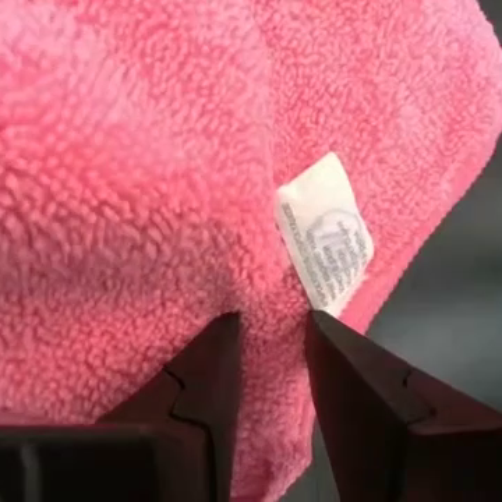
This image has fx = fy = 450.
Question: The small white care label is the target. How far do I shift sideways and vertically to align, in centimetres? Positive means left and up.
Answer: (-1.3, 2.3)

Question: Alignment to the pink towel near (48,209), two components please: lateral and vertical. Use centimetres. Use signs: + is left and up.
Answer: (4.2, 3.6)

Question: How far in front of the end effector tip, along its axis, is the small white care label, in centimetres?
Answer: 1.0

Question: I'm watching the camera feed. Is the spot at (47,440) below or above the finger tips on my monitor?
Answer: below

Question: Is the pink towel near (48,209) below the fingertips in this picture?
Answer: no

